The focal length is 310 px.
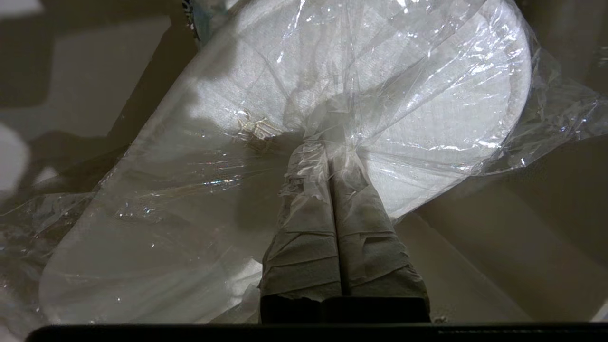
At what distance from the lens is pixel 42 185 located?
0.496 meters

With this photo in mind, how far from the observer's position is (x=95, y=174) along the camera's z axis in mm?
511

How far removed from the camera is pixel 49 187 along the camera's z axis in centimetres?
50.0

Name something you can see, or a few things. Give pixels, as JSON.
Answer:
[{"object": "bagged slippers", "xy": [294, 118]}]
